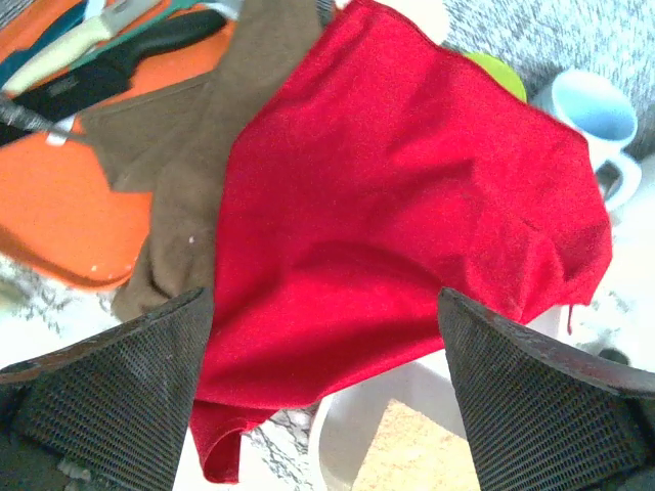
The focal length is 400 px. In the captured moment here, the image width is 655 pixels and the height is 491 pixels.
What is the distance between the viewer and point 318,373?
24.9 centimetres

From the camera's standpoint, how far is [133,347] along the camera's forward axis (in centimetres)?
9.2

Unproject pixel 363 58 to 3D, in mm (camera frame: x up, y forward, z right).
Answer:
(167, 354, 33)

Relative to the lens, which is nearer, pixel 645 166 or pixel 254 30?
pixel 254 30

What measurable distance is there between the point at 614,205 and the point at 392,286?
0.907ft

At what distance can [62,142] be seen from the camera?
13.30 inches

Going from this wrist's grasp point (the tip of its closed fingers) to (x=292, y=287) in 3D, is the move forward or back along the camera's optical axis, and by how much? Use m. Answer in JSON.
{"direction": "forward", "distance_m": 0.109}

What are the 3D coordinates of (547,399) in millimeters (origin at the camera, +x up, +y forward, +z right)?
(-29, 75, 42)

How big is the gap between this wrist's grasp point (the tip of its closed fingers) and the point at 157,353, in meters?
0.060

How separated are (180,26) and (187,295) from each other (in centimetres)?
36.1

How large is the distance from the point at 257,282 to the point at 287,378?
0.216 ft

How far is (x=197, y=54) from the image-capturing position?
15.79 inches

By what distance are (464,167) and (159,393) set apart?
31.0 centimetres

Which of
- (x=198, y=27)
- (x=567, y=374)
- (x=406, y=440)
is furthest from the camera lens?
(x=198, y=27)

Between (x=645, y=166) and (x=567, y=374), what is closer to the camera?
(x=567, y=374)

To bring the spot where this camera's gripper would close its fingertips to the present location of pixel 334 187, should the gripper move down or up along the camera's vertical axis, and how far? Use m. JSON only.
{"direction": "up", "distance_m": 0.065}

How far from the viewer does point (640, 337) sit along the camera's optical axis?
40.6cm

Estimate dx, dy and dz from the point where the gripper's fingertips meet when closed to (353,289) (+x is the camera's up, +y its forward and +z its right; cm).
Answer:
(-1.0, 11.1, 2.3)

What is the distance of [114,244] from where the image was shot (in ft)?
1.047

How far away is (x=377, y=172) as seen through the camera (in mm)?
338

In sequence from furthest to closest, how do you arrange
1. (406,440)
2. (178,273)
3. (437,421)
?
(437,421), (178,273), (406,440)

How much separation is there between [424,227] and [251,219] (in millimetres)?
131

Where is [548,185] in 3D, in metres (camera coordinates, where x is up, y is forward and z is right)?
(0.054, 0.352, 0.196)

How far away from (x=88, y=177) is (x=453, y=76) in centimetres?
33.0

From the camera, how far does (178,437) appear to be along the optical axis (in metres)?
0.119

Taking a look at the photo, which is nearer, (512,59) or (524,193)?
(524,193)

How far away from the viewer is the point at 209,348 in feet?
0.866
